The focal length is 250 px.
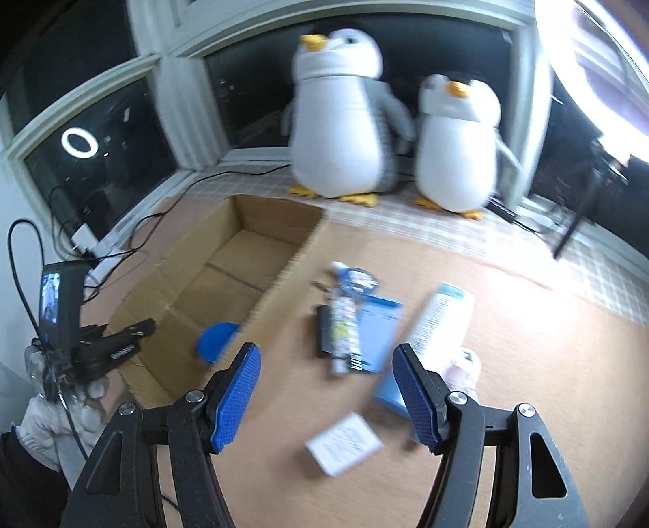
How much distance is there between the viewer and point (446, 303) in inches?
8.79

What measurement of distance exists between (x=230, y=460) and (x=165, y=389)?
109 millimetres

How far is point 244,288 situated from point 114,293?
0.935 ft

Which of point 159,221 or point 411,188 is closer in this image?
point 411,188

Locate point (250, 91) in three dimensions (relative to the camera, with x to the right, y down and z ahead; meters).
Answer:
(-0.169, -0.428, 0.428)

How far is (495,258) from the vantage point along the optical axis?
0.908 feet

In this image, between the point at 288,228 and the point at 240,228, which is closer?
the point at 288,228

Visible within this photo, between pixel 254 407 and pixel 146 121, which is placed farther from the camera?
pixel 146 121

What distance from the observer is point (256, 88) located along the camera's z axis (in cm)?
41.7

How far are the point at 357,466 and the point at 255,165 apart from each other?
593mm

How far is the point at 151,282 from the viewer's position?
255 millimetres

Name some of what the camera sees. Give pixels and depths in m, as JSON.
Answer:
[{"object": "box", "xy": [227, 259], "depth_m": 0.325}, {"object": "black bar", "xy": [323, 331], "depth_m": 0.233}, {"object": "white tube", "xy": [439, 321], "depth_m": 0.209}, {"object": "thin printed tube", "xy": [345, 328], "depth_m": 0.231}, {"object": "flat blue packet", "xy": [379, 328], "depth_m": 0.238}, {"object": "small white card", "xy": [345, 442], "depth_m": 0.160}]

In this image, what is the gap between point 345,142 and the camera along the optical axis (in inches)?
12.07

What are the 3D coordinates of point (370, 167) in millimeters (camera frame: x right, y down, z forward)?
(64, -164, 330)

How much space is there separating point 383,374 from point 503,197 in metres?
0.37

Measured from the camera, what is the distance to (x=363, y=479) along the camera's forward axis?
0.16 metres

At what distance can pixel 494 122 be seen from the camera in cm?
22.2

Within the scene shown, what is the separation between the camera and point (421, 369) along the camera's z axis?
8.8cm
